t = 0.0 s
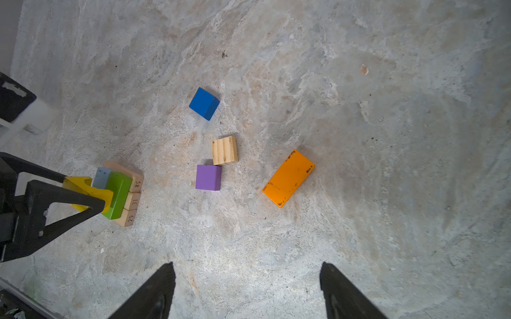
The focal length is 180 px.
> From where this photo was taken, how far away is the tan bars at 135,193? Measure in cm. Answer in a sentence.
The camera depth at the tan bars at 135,193 is 27.4 centimetres.
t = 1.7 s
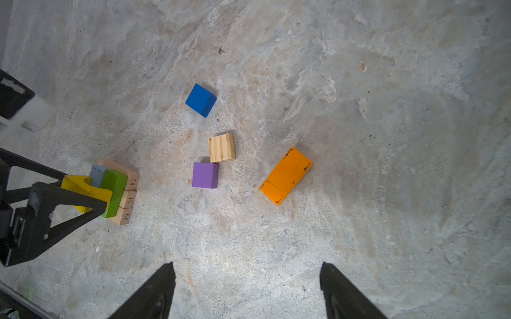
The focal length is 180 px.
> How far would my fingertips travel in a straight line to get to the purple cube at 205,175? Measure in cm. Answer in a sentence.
The gap from the gripper tips to the purple cube at 205,175 is around 14.8 centimetres.
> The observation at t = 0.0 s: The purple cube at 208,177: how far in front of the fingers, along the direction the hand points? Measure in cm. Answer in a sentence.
The gripper's remaining advance to be level with the purple cube at 208,177 is 14.0 centimetres.
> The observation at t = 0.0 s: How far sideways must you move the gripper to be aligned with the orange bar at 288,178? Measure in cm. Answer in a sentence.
The arm's lateral step to align the jaws with the orange bar at 288,178 is 4.9 centimetres right.
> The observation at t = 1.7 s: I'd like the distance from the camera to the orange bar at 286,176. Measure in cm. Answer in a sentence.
The camera's distance to the orange bar at 286,176 comes out to 19.6 centimetres.
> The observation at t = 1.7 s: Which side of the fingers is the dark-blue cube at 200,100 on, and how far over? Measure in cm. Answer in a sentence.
In the left-right direction, the dark-blue cube at 200,100 is displaced from the claw by 5.7 centimetres left.
